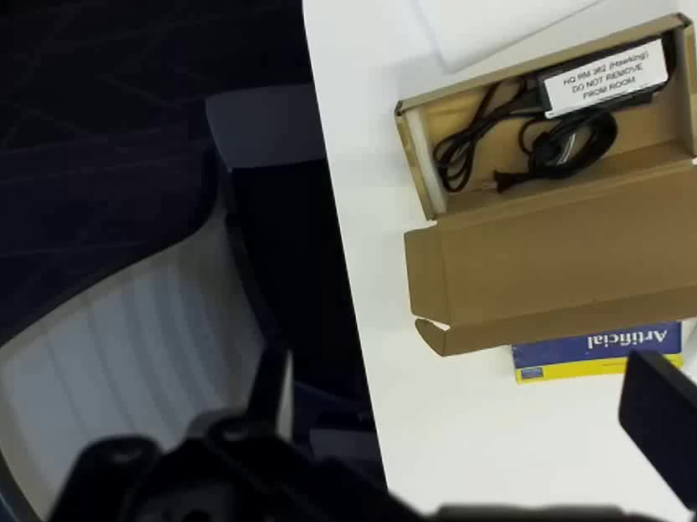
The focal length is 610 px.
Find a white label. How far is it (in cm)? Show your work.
Pixel: (626, 72)
Opposite edges: (597, 60), (610, 98)
Apparent size = √((610 - 597)² + (98 - 60)²) = 40 px
Real size ≈ 3.6 cm
Distance = focal length × real size / apparent size = 610 × 3.6 / 40 = 54.9 cm
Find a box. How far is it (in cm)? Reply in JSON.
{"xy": [619, 247], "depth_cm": 56.1}
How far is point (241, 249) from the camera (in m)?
1.104
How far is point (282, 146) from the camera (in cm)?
79.8
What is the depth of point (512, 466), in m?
0.898
